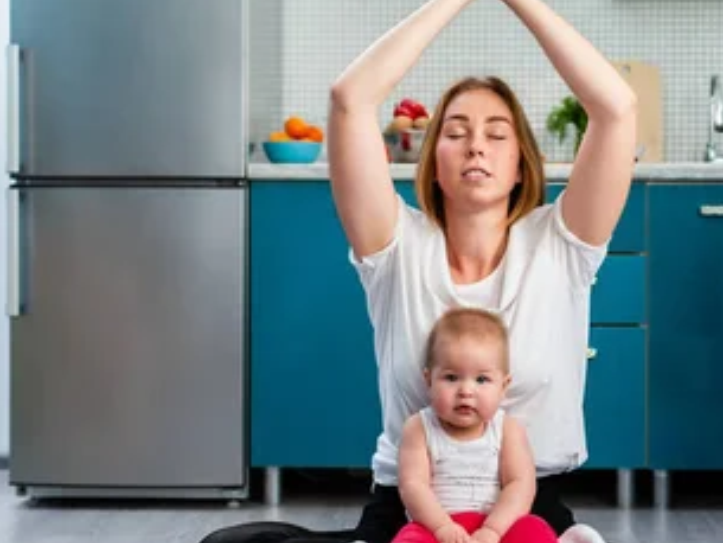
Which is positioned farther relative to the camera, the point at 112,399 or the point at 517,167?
the point at 112,399

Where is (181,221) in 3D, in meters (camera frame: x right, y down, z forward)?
(-0.47, -0.13, 3.85)

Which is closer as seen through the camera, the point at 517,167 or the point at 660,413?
the point at 517,167

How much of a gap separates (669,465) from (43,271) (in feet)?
5.67

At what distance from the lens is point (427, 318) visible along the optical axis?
2.22 m

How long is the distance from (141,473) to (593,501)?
1221mm

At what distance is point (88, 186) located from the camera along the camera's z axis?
3865 millimetres

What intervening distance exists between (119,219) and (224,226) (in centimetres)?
27

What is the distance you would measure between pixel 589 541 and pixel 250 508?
1.87m

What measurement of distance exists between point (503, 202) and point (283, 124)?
2.27 meters

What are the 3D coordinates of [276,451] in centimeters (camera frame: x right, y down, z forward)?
(-22, 48, 386)

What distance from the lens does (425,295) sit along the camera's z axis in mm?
2226

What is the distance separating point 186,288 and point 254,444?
0.45m

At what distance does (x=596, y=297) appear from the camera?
3799mm

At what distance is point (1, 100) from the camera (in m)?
4.61

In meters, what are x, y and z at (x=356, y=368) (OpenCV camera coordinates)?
(-0.01, 0.26, 3.85)

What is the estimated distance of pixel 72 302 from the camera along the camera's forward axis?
3873mm

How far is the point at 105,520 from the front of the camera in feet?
12.0

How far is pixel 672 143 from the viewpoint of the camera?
441 centimetres

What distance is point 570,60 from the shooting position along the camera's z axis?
2063mm

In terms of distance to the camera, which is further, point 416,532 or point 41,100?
point 41,100
